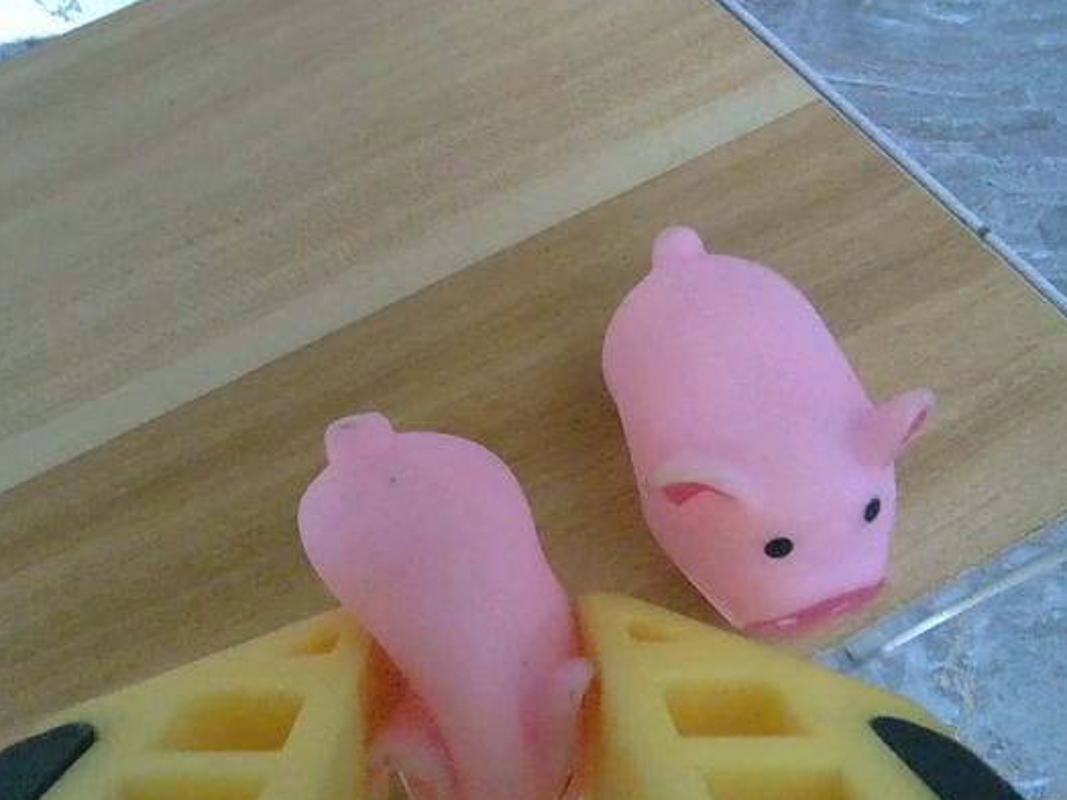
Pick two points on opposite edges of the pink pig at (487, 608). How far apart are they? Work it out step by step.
Actual size: about 1.9 cm
Edge pixels: (380, 644), (560, 585)
Apparent size = sqrt((560 - 380)^2 + (644 - 585)^2) = 189 px
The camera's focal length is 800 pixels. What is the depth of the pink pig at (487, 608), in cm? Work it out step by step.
Distance from the camera = focal length * actual size / apparent size = 800 * 1.9 / 189 = 8.0 cm
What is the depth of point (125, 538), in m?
0.12
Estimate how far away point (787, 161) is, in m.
0.14
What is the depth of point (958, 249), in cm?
12.5
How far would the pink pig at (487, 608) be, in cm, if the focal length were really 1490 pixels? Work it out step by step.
Distance from the camera = focal length * actual size / apparent size = 1490 * 1.9 / 189 = 15.0 cm
